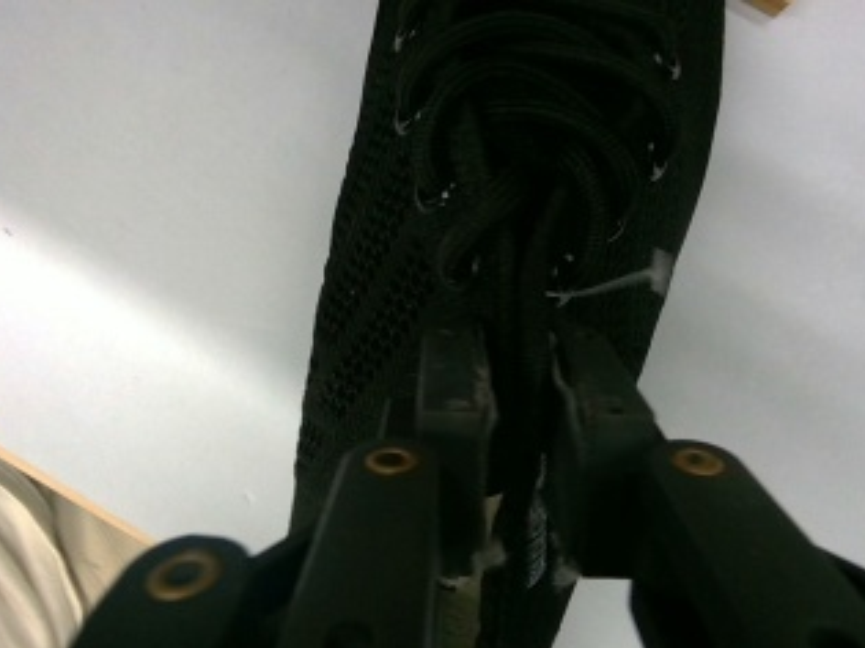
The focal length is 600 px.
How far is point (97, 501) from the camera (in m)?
0.213
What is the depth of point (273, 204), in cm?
20.0
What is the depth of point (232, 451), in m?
0.209
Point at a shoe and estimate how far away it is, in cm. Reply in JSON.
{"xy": [525, 168], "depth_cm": 12.4}
